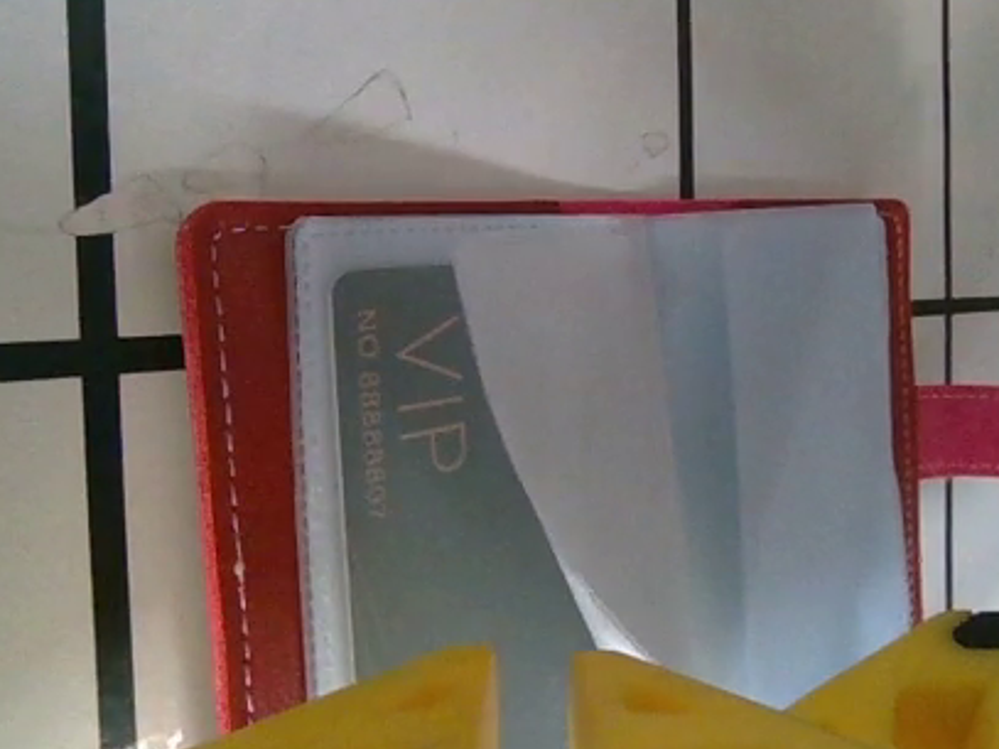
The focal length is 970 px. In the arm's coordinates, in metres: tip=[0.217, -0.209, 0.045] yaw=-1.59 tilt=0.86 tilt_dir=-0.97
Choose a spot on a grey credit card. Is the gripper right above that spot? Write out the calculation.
Grey credit card: pixel (452, 558)
Going straight down, the gripper lands at: (360, 630)
Gap right in the image ≈ 0.013 m
Gap up in the image ≈ 0.007 m
Image right, in the arm's axes = (cos(yaw), sin(yaw)) = (cos(-1.59), sin(-1.59)) = (-0.019, -1.000)
Image up, in the arm's axes = (-sin(yaw), cos(yaw)) = (1.000, -0.019)
Move = gap right × image right + gap up × image up = 0.013 × (-0.019, -1.000) + 0.007 × (1.000, -0.019) = (0.007, -0.013) m
Goal = tip + move = (0.217, -0.209) + (0.007, -0.013) = (0.224, -0.222) m
Length of the move = √(0.007² + (-0.013)²) = 0.015 m
Lined up (within 0.02 m)? 0.015 < 0.02, so yes
